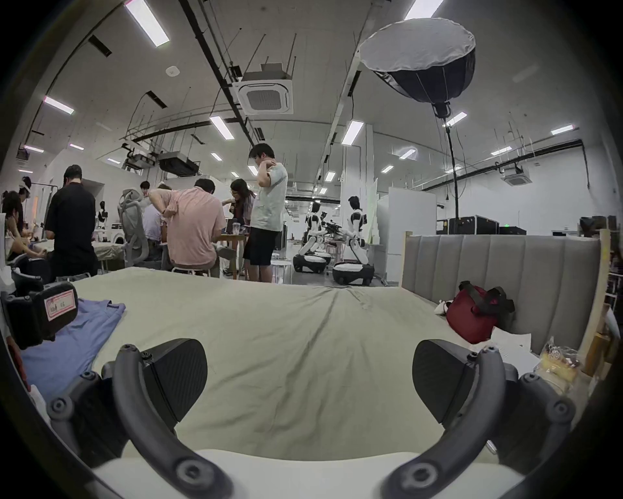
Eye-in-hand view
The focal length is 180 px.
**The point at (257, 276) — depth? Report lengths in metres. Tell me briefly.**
About 1.77 m from the camera.

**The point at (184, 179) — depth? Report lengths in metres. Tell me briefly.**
About 5.84 m from the camera.

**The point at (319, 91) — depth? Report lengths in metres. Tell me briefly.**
About 3.92 m from the camera.

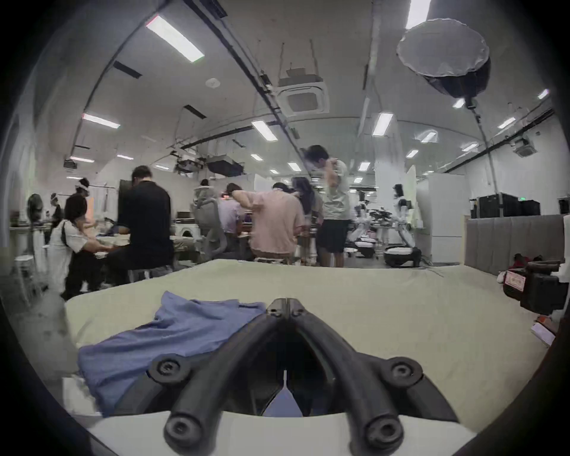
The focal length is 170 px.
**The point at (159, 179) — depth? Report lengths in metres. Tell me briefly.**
About 5.46 m from the camera.

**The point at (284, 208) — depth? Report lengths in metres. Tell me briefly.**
About 1.53 m from the camera.

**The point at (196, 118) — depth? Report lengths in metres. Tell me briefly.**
About 5.17 m from the camera.

